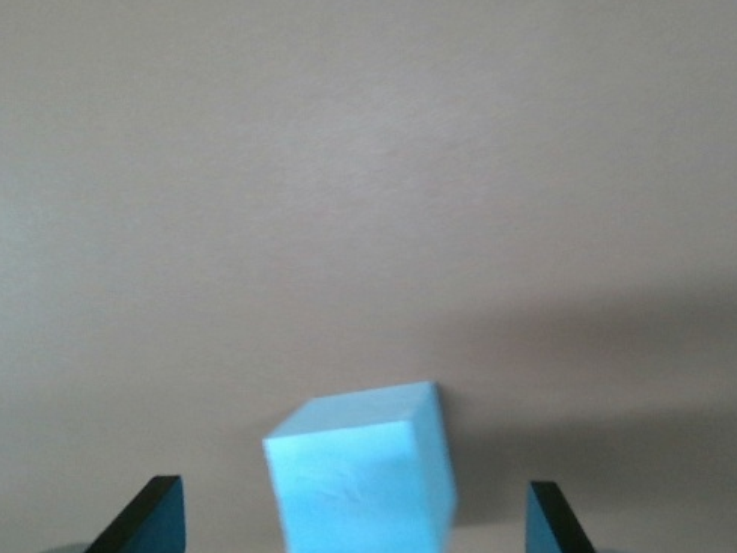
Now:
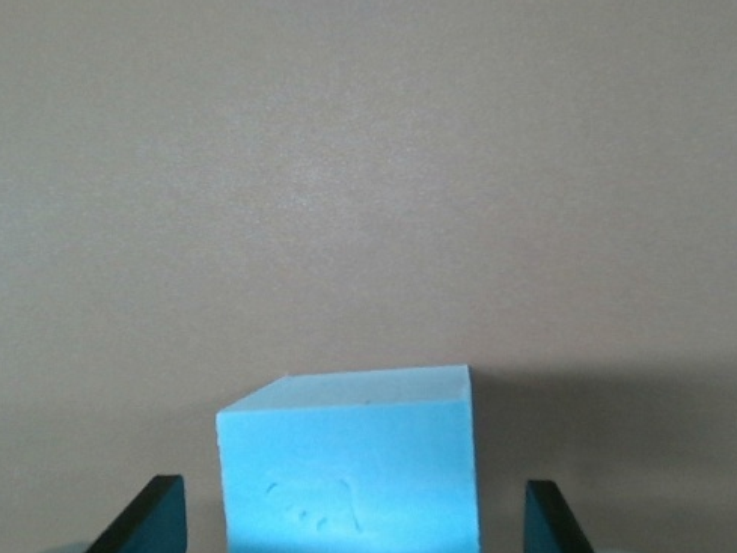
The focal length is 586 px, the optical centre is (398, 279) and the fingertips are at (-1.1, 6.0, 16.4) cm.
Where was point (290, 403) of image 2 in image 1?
[310, 427]
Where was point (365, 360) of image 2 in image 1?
[365, 379]
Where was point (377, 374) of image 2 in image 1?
[372, 390]
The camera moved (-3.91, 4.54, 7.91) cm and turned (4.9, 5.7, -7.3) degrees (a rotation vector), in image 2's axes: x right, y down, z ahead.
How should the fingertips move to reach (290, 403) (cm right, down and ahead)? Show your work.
Match in image 1: (310, 427)
Lens distortion: small
With the camera's turn undone = (310, 427) rotated by (-4.9, -5.7, 7.3) degrees = (224, 469)
Shift in x = 224 - 290 = -66 px
Pixels from centre = 224 - 398 = -174 px
Depth = (focal length * move right - pixels from centre * move ahead) / shift = (586 * (-3.91) - (-174) * 7.91) / (-66) = (-2291.26 - (-1376.34)) / (-66) = -914.92 / (-66) = 13.9 cm
Right of the camera = (x - centre x) * depth / focal length = (290 - 398) * 13.9 / 586 = -2.6 cm
Down from the camera = (y - centre y) * depth / focal length = (403 - 279) * 13.9 / 586 = 2.9 cm
From the fingertips = (right, down, depth) - fingertips = (-2.6, 2.9, 13.9) - (-1.1, 6.0, 16.4) = (-1.5, -3.1, -2.5) cm
If I closed now, would that point be between the fingertips? no
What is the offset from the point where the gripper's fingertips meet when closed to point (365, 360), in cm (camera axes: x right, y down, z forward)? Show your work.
Match in image 1: (365, 379)
Lens distortion: small
With the camera's turn undone = (365, 379) rotated by (-4.9, -5.7, 7.3) degrees = (289, 424)
Shift in x = 289 - 365 = -76 px
Pixels from centre = 289 - 398 = -109 px
Depth = (focal length * move right - pixels from centre * move ahead) / shift = (586 * (-3.91) - (-109) * 7.91) / (-76) = (-2291.26 - (-862.19)) / (-76) = -1429.07 / (-76) = 18.8 cm
Right of the camera = (x - centre x) * depth / focal length = (365 - 398) * 18.8 / 586 = -1.1 cm
Down from the camera = (y - centre y) * depth / focal length = (360 - 279) * 18.8 / 586 = 2.6 cm
From the fingertips = (right, down, depth) - fingertips = (-1.1, 2.6, 18.8) - (-1.1, 6.0, 16.4) = (0.0, -3.4, 2.4) cm
If I closed now, would that point be between the fingertips? no
